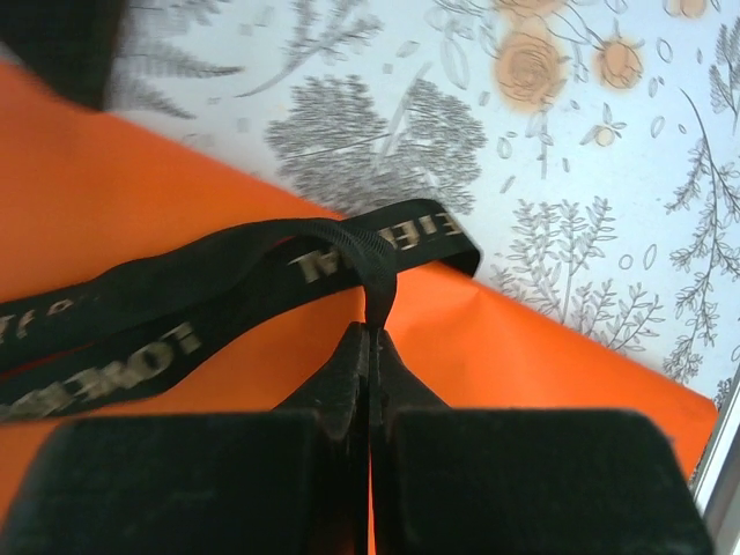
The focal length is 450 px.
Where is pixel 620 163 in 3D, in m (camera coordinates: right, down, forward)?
(0.110, -0.050, 0.194)

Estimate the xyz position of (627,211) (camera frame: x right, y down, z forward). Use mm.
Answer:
(115, -30, 197)

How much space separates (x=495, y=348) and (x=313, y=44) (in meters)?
0.142

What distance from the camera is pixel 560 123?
191 mm

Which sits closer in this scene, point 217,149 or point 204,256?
point 204,256

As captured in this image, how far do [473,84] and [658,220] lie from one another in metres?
0.101

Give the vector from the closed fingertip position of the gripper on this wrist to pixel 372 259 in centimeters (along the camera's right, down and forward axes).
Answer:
(0.1, -2.5, 0.0)

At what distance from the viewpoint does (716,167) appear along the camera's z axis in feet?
0.643

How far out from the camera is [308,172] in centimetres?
19.0

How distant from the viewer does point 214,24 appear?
0.181 metres

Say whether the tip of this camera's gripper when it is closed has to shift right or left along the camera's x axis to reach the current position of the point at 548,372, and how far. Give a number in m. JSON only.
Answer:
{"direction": "right", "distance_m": 0.071}

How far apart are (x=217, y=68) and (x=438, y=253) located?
0.117m

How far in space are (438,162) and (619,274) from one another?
9.5cm

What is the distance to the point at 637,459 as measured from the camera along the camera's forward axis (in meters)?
0.031

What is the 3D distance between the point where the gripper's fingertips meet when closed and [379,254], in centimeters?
2.7

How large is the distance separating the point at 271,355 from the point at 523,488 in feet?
0.471

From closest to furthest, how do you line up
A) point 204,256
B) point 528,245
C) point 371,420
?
point 371,420, point 204,256, point 528,245

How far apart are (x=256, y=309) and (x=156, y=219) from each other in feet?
0.157

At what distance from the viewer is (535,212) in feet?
0.642

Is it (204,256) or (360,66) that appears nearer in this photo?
(204,256)

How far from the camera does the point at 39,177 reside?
15.5 cm

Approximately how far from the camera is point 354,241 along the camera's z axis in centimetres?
14.8

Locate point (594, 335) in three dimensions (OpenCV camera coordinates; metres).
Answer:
(0.104, 0.026, 0.204)

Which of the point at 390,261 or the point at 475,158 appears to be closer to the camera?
the point at 390,261

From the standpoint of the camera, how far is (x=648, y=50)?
18.9 centimetres

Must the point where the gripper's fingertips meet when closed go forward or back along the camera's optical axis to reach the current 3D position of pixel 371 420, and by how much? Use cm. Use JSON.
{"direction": "back", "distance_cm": 7.2}

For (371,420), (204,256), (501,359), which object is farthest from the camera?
(501,359)
